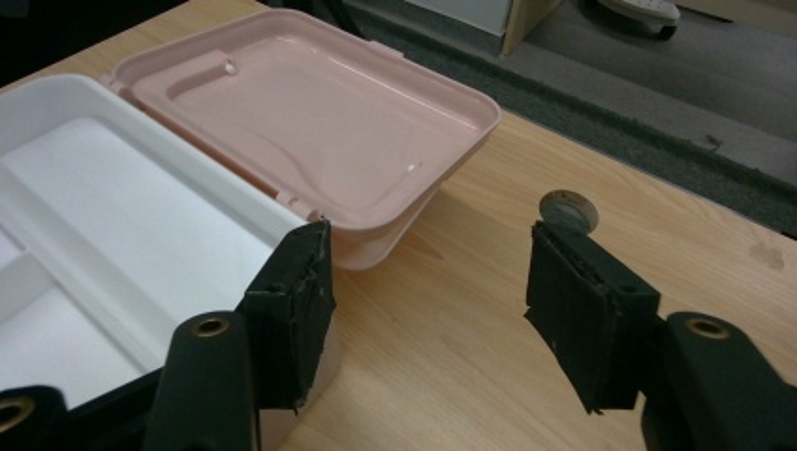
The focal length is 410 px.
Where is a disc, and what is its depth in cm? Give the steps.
Position in the image: (568, 207)
Edge pixels: (542, 200), (597, 219)
Span in the image = √((597 − 542)² + (219 − 200)²) = 58 px
Physical span ≈ 4.7 cm
Distance from the camera = focal length × physical span / span in the image = 410 × 4.7 / 58 = 33.2 cm
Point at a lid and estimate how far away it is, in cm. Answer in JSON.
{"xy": [311, 113], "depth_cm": 28.2}
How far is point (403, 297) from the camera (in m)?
0.297
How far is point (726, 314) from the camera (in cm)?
29.3
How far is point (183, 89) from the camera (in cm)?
28.2
